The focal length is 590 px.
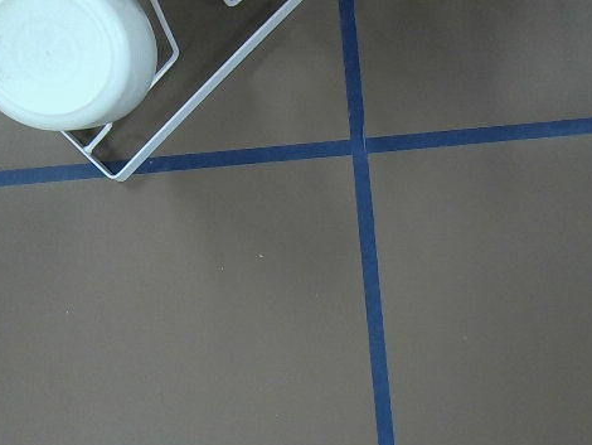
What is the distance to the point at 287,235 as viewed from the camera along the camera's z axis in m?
0.37

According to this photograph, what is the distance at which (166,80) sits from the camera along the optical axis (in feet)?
1.23

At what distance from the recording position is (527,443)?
355 mm

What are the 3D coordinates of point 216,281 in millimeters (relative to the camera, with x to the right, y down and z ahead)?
(-50, 37, 367)

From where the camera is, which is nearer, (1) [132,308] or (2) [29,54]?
(2) [29,54]

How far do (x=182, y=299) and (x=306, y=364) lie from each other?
0.09 metres

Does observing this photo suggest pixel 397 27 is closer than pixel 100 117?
No

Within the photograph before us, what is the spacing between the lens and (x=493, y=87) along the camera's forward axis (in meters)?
0.37

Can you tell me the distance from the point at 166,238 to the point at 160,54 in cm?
11.5

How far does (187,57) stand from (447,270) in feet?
0.69

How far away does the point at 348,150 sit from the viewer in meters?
0.37

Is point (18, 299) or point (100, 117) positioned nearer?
point (100, 117)

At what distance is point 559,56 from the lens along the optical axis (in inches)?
14.47

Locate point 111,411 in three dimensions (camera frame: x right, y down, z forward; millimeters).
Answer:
(-116, 118, 365)

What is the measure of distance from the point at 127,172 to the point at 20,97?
152mm

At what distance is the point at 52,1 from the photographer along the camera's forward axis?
210 millimetres

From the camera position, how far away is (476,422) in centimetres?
35.7

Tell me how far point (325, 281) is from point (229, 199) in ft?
0.26

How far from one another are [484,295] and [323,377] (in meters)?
0.11

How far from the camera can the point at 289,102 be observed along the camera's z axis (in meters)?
0.37

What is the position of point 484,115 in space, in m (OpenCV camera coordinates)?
(0.118, -0.067, 0.367)
